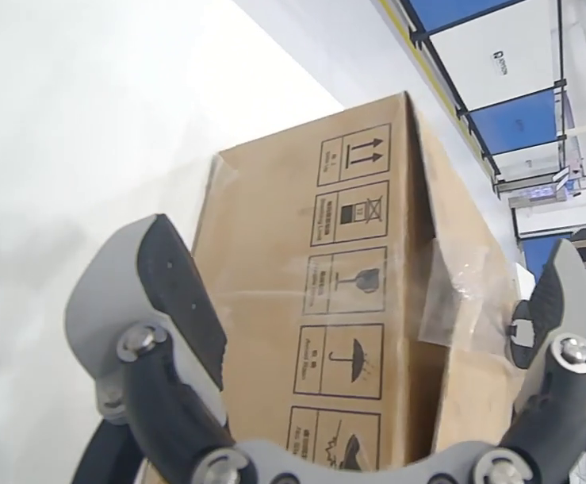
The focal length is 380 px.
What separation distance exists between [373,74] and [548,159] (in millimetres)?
4468

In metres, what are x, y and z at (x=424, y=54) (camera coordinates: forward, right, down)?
(3.100, 1.136, -1.654)

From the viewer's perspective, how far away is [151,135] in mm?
272

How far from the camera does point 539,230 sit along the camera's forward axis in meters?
6.732

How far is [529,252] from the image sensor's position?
7046mm

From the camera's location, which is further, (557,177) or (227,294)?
(557,177)

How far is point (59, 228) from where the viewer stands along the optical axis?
8.81 inches

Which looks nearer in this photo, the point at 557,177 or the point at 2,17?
the point at 2,17

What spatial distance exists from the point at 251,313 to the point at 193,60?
20.8cm

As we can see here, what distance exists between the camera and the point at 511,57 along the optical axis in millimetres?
3046

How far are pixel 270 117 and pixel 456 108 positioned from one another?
4237 mm

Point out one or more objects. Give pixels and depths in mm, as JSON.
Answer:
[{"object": "closed brown cardboard box", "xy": [324, 190], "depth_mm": 220}]

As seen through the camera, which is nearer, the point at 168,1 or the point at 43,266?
the point at 43,266

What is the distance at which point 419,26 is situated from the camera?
280.0 centimetres

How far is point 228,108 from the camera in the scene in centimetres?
33.1

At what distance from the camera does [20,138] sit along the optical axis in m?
0.213

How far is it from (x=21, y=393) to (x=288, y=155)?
0.612 feet

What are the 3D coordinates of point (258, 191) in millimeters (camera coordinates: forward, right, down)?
(254, -22, -33)
